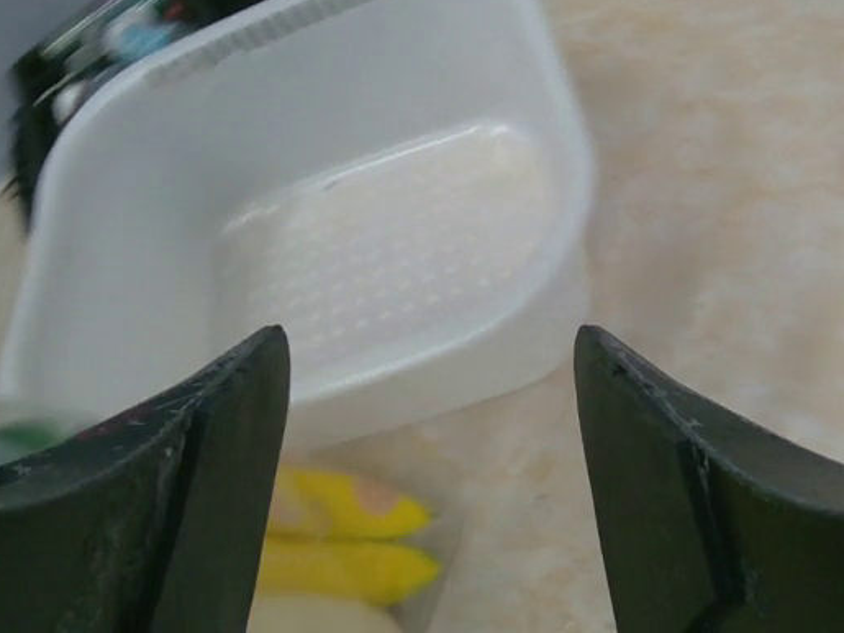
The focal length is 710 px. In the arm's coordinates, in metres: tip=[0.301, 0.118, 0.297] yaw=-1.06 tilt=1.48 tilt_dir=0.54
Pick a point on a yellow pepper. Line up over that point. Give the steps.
Yellow pepper: at (346, 533)
Going straight down, the gripper lands at: (616, 574)
Error right in the image ≈ -0.127 m
Error up in the image ≈ 0.017 m
Image right, in the arm's axes = (cos(yaw), sin(yaw)) = (cos(-1.06), sin(-1.06)) = (0.489, -0.872)
Image up, in the arm's axes = (-sin(yaw), cos(yaw)) = (0.872, 0.489)
Move = error right × image right + error up × image up = -0.127 × (0.489, -0.872) + 0.017 × (0.872, 0.489) = (-0.047, 0.119) m
New position = tip + move = (0.301, 0.118) + (-0.047, 0.119) = (0.254, 0.237) m
Length of the move = √((-0.047)² + 0.119²) = 0.128 m
Lined up before the move (within 0.02 m)? 0.128 ≥ 0.02, so no
